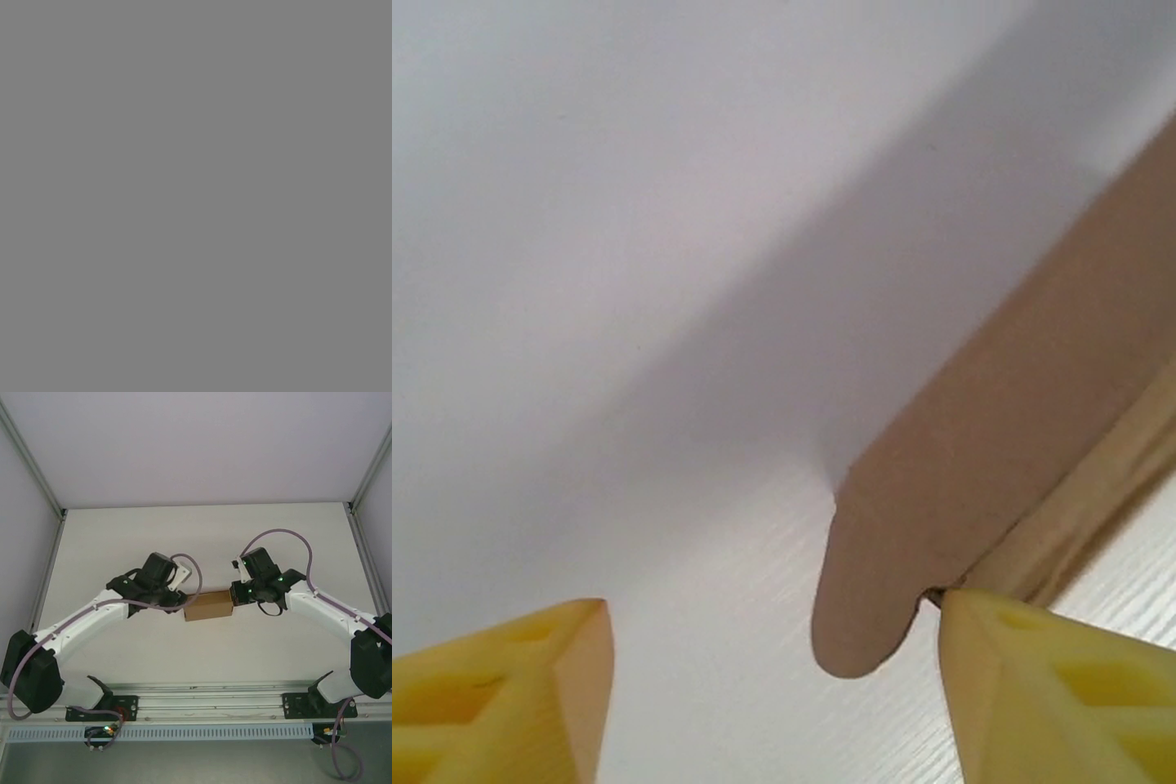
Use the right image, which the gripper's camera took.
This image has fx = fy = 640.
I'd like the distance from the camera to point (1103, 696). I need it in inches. roughly 2.9 inches
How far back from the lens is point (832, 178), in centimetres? roughly 24.5 centimetres
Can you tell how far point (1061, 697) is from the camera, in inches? roughly 2.6 inches
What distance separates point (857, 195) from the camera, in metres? roughly 0.243 metres
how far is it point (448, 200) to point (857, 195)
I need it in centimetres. roughly 16.3 centimetres
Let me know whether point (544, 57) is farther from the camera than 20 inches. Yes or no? no
